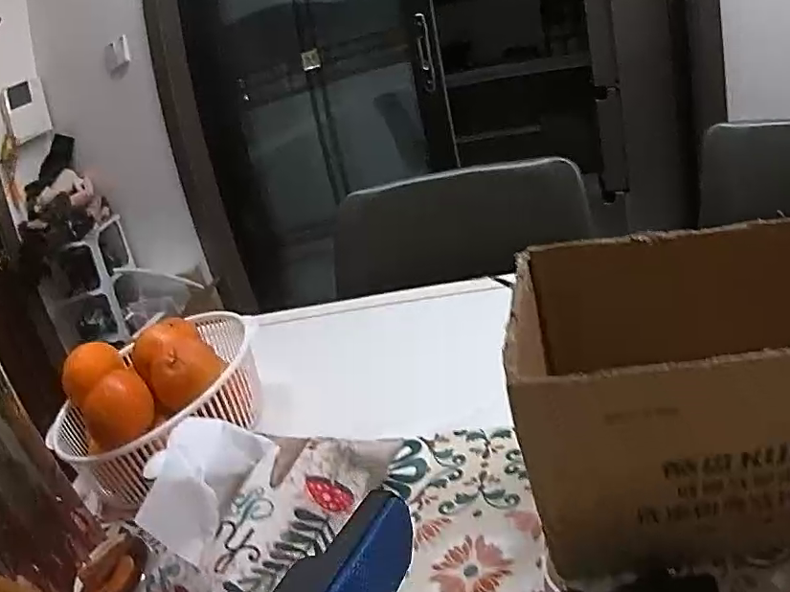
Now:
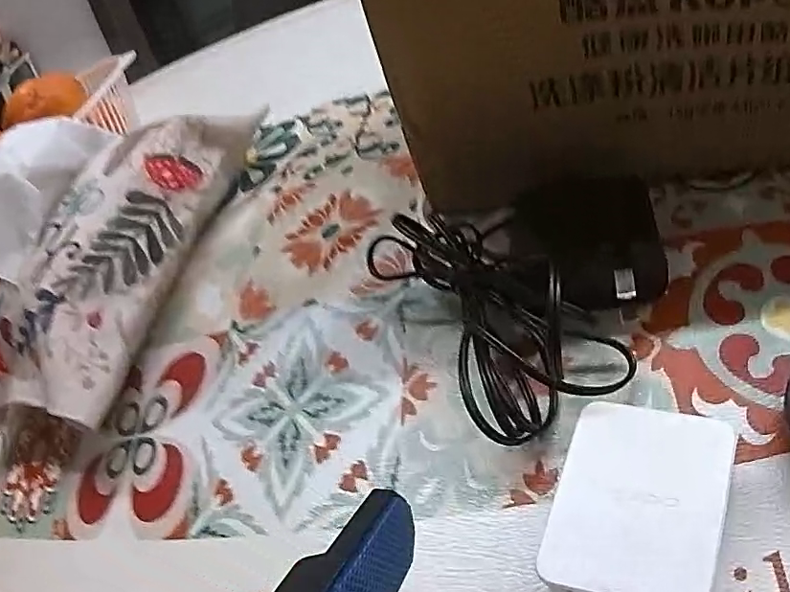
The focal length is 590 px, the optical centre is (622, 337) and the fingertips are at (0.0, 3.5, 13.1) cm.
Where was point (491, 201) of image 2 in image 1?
[599, 570]
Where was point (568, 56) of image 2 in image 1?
[666, 496]
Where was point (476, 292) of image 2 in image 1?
out of view
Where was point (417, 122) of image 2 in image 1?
[554, 525]
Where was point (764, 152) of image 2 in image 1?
out of view
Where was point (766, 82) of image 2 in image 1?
out of view
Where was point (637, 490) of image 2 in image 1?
out of view
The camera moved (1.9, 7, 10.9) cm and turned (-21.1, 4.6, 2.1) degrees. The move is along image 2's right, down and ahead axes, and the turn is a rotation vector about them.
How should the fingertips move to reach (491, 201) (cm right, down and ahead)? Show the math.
Match in image 1: (599, 570)
Lens distortion: too large to triangulate
Estimated depth ≈ 24.4 cm
Right of the camera ≈ -5.6 cm
Down from the camera ≈ -5.8 cm
Offset = (right, down, depth) − fingertips = (-5.6, -5.8, 24.4) − (0.0, 3.5, 13.1) = (-5.6, -9.3, 11.3) cm
Between the fingers? no
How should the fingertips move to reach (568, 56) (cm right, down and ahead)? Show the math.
Match in image 1: (666, 496)
Lens distortion: too large to triangulate
Estimated depth ≈ 19.3 cm
Right of the camera ≈ -1.9 cm
Down from the camera ≈ -10.0 cm
Offset = (right, down, depth) − fingertips = (-1.9, -10.0, 19.3) − (0.0, 3.5, 13.1) = (-1.9, -13.5, 6.2) cm
Between the fingers? no
